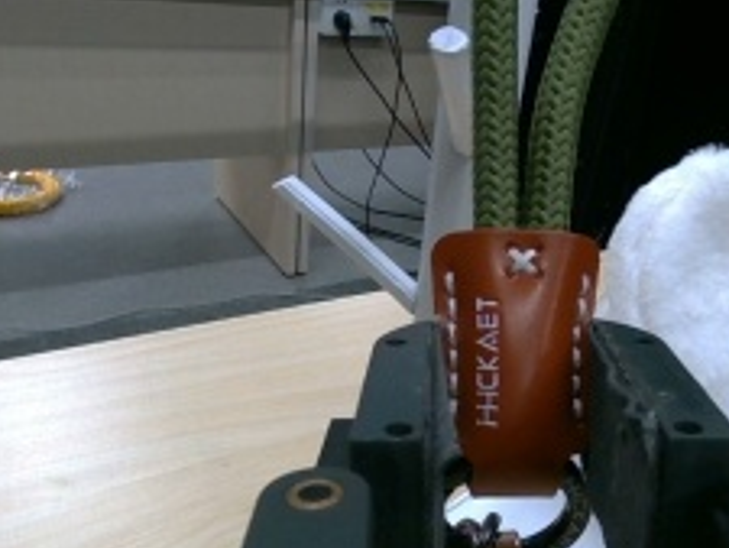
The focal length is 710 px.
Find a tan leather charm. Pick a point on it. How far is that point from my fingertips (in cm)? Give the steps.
Where the fingertips would meet: pixel (519, 377), depth ≈ 11.4 cm
Tan leather charm: pixel (513, 277), depth ≈ 10.1 cm
Ahead = object depth − fingertip depth = 10.1 − 11.4 = -1.3 cm
Right of the fingertips ≈ -0.2 cm
Down from the fingertips ≈ -1.5 cm
Distance = √(ahead² + right² + down²) = √((-1.3)² + (-0.2)² + (-1.5)²) = 2.0 cm
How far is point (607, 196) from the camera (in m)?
1.38
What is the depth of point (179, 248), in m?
1.76
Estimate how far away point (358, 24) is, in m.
1.46
